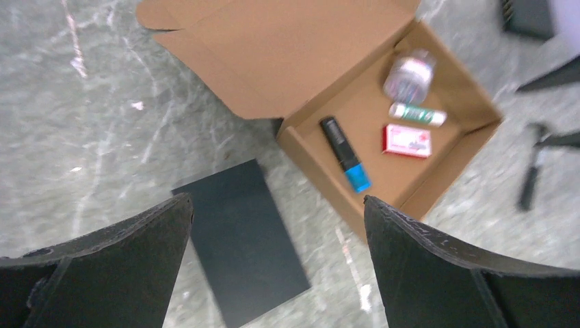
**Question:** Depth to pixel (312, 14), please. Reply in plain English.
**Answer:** It's about 38.5 centimetres away.

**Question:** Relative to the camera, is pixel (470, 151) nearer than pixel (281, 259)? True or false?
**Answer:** False.

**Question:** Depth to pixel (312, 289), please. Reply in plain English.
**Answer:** 35.2 centimetres or so.

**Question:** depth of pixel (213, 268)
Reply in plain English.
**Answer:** 30.6 centimetres from the camera.

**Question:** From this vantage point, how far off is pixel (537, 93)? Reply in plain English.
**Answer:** Roughly 52.9 centimetres from the viewpoint.

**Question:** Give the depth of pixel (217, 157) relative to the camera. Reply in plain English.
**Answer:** It's about 35.6 centimetres away.

